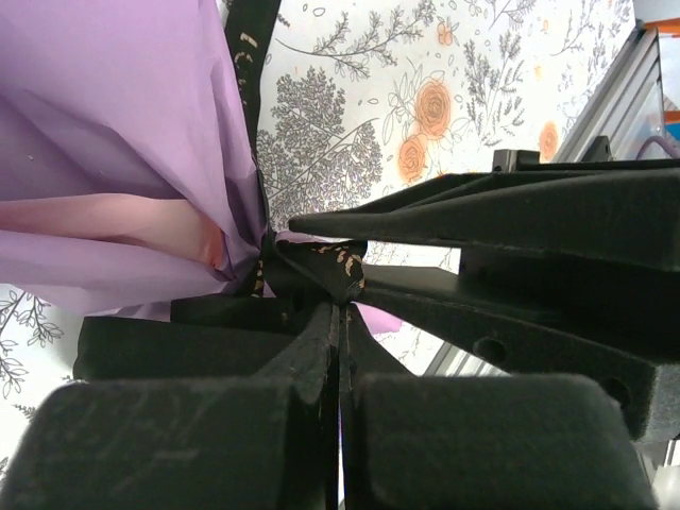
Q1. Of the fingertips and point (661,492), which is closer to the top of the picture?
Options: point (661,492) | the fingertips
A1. the fingertips

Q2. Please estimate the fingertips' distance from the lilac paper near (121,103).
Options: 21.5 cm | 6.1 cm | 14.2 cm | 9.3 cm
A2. 9.3 cm

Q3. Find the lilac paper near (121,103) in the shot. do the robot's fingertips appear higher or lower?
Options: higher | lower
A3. lower

